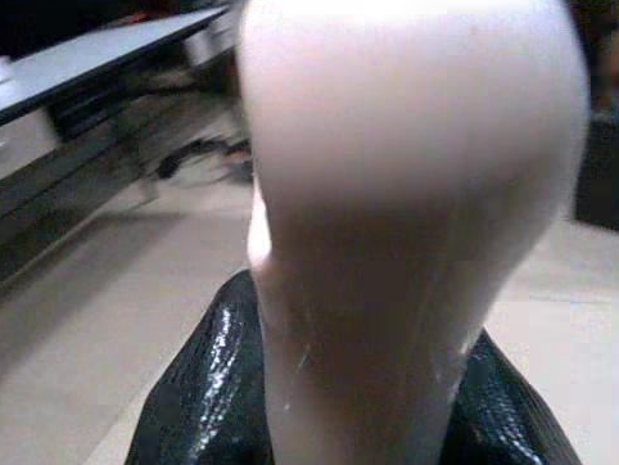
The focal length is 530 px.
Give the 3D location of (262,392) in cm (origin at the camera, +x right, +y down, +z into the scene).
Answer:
(-0.5, 1.8, 6.0)

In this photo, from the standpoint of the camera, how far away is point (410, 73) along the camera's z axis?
50 millimetres

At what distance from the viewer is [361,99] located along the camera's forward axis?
0.050 metres

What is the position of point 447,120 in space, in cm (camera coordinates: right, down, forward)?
(1.3, -1.1, 5.0)

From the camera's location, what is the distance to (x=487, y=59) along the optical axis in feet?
0.166

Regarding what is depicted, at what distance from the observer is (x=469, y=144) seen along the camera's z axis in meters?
0.051

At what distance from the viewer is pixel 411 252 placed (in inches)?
2.14

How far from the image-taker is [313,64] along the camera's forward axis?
0.168 ft

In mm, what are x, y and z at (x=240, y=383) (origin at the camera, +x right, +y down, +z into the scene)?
(-8, 17, 59)

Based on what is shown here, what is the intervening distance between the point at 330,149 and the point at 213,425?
3.2 centimetres

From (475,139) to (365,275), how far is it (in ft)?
0.058

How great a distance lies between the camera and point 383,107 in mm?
50

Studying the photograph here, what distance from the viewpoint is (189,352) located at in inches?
2.74

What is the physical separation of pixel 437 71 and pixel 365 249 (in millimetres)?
19

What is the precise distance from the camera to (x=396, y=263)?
5.5cm
